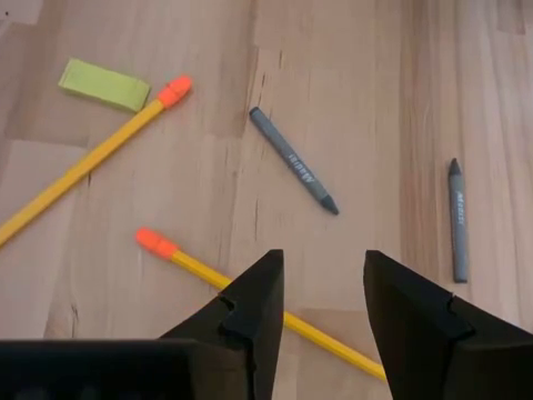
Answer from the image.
[request] To slide the yellow pencil at (203,271) away from the yellow eraser at (104,85), which way do I push it, left or right, from the camera's view?
[reply] right
[request] Which side of the yellow eraser at (104,85), right or left from the camera's view, is nearer to the yellow pencil at (203,271) for a hand to reach in?
[reply] right
